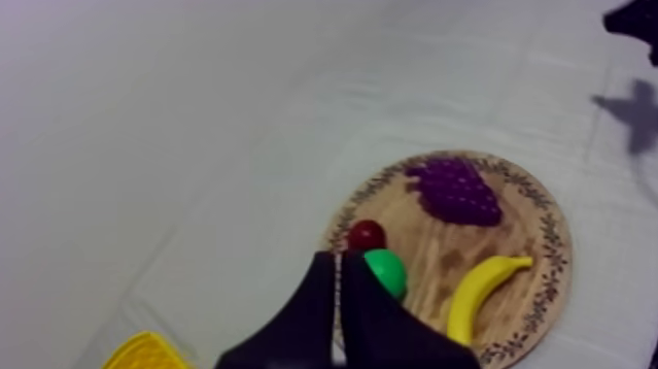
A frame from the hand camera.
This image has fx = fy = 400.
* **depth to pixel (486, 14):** 77 centimeters.
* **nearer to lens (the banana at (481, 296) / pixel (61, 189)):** The banana at (481, 296).
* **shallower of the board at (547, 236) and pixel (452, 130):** The board at (547, 236).
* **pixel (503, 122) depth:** 58 centimeters.
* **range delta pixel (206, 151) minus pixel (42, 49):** 26 centimeters.
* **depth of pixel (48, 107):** 48 centimeters.
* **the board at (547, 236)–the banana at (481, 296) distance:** 11 centimeters.
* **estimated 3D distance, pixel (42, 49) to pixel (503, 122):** 71 centimeters.
